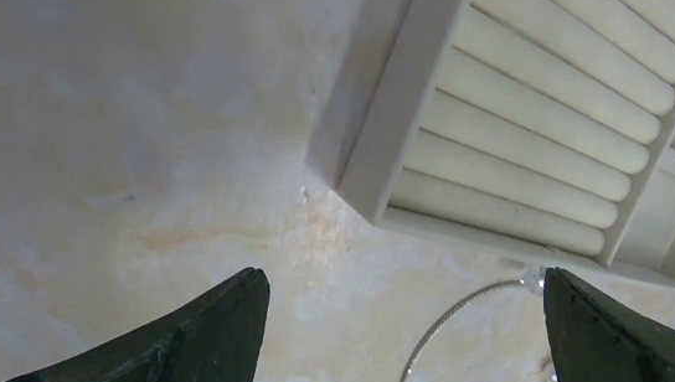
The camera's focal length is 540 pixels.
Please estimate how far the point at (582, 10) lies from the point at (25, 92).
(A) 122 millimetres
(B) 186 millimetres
B
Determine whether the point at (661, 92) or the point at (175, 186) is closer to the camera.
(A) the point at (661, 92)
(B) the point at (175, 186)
B
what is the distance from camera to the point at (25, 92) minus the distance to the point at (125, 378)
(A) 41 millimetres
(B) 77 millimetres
B
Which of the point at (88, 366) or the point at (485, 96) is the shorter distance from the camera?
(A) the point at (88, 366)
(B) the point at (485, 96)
A
